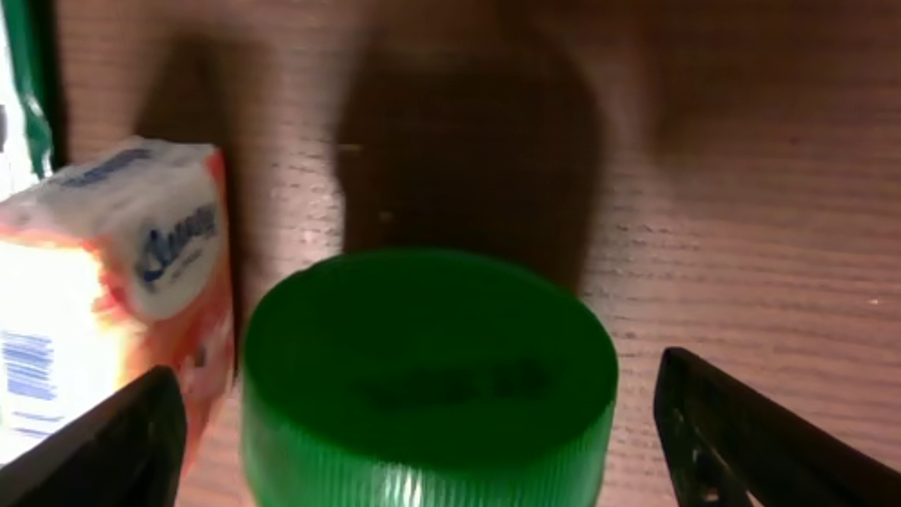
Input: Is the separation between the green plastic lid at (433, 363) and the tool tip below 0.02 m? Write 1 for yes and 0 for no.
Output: 1
